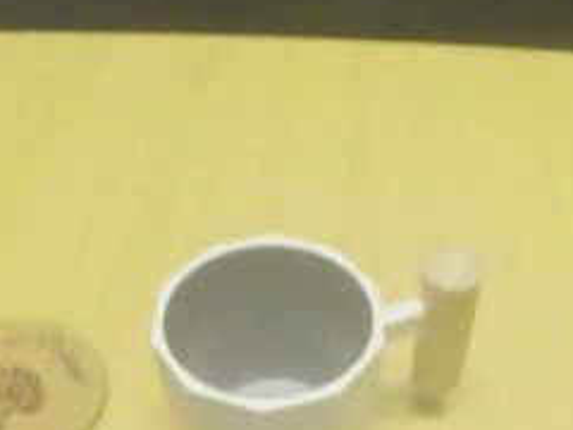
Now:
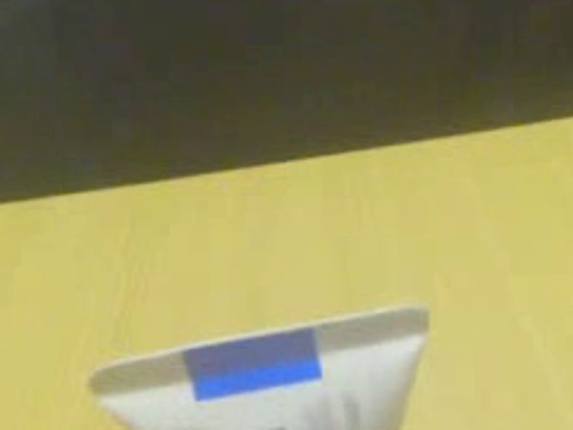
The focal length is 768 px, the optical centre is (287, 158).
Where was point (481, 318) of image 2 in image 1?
[439, 185]
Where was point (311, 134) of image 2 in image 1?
[345, 26]
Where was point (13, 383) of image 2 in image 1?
[81, 174]
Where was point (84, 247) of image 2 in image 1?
[149, 83]
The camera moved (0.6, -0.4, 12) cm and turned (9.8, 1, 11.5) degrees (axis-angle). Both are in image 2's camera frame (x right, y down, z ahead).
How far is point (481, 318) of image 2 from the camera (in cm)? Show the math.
Match in image 1: (439, 185)
Lens distortion: too large to triangulate
Depth by eye ≈ 33.6 cm
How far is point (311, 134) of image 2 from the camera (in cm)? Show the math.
Match in image 1: (345, 26)
Lens distortion: too large to triangulate
Depth by eye ≈ 59.0 cm
